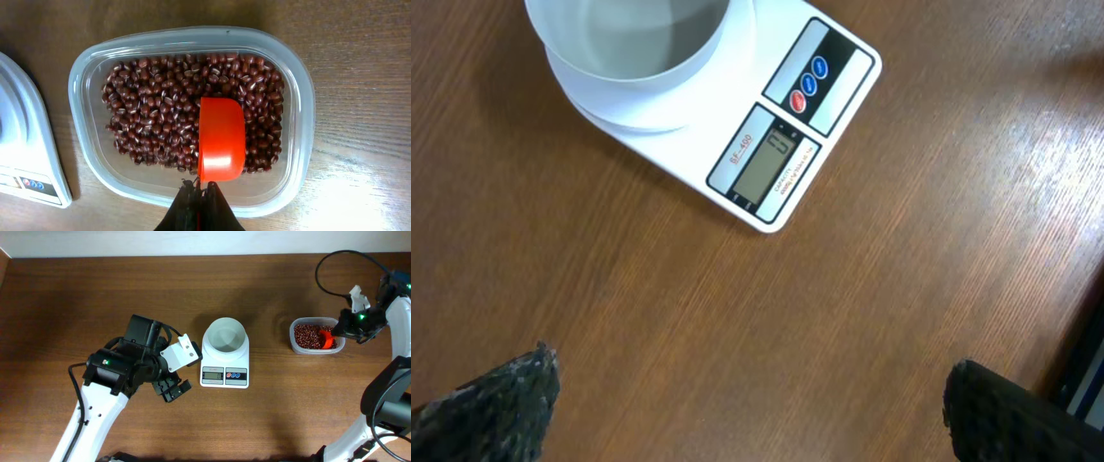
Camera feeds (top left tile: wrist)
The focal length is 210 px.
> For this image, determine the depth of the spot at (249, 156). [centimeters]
15.5 centimeters
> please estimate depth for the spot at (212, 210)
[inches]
2.6 inches
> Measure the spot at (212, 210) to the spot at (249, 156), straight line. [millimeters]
95 millimeters
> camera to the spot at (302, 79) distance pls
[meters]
0.102 meters
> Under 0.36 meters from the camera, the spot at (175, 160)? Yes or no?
yes
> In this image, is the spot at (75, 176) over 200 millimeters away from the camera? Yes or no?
yes
